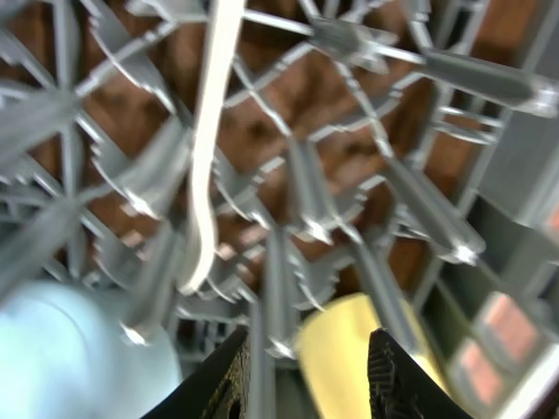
Point to a white plastic spoon, then give the depth in millimetres. column 211, row 139, 160 millimeters
Determine whether the spot at pixel column 153, row 80 or the yellow cup is closer to the camera. spot at pixel column 153, row 80
